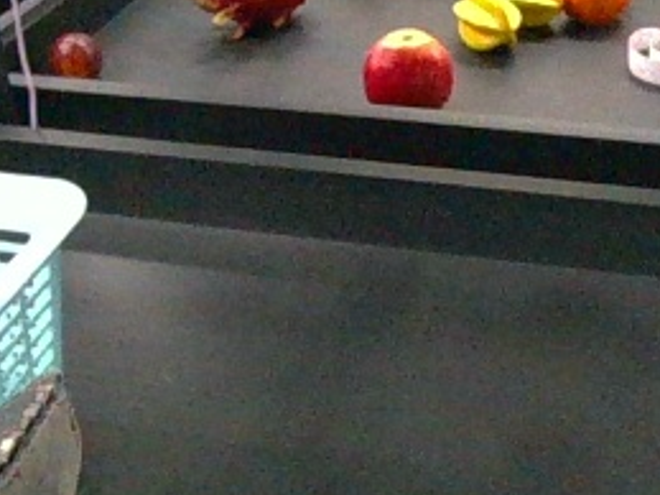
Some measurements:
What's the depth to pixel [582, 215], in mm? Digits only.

772

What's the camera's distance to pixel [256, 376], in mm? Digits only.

720

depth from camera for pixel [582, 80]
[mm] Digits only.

1064

